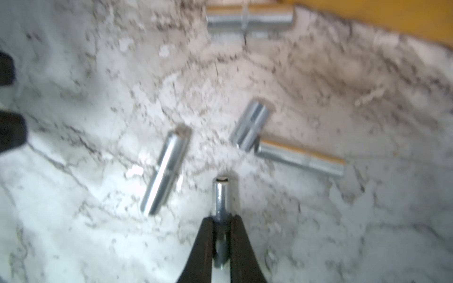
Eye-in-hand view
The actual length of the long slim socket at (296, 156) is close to 0.052 metres.
